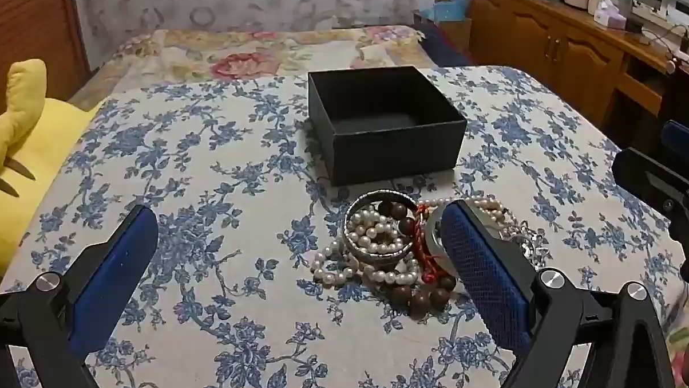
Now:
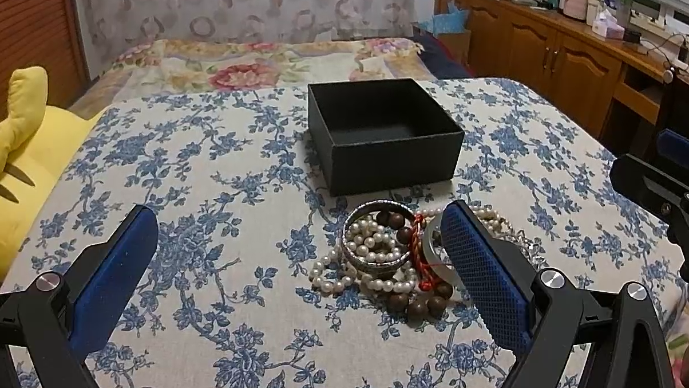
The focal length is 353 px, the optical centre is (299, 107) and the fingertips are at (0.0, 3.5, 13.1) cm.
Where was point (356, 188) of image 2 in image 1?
[358, 177]
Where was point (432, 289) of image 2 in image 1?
[435, 281]
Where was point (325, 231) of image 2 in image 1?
[327, 221]
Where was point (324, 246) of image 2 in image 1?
[325, 236]
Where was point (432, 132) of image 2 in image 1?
[435, 120]
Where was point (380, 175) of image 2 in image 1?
[382, 164]
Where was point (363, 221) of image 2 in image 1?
[365, 211]
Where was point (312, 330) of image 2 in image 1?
[314, 323]
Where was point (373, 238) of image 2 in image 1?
[375, 228]
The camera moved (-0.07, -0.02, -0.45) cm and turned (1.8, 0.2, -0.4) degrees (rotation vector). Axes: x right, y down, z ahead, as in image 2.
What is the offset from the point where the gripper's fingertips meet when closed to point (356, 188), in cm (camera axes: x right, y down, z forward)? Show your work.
Same point in image 1: (358, 177)
Lens distortion: small
Corrected for the turn = (358, 177) rotated by (-1.8, -0.2, 0.4) degrees = (357, 189)
Shift in x = 357 - 356 = 1 px, too small to triangulate
Depth by eye: about 31.0 cm
Right of the camera: about 5.1 cm
Down from the camera: about 7.3 cm
Offset = (right, down, depth) - fingertips = (5.1, 7.3, 31.0) - (0.0, 3.5, 13.1) = (5.1, 3.8, 17.9) cm
Would closing now pinch that exact spot? no
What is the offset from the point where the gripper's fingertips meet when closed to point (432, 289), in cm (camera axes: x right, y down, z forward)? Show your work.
Same point in image 1: (435, 281)
Lens distortion: too large to triangulate
Depth by eye: about 21.2 cm
Right of the camera: about 9.4 cm
Down from the camera: about 12.8 cm
Offset = (right, down, depth) - fingertips = (9.4, 12.8, 21.2) - (0.0, 3.5, 13.1) = (9.4, 9.3, 8.1) cm
Would closing now pinch that exact spot? no
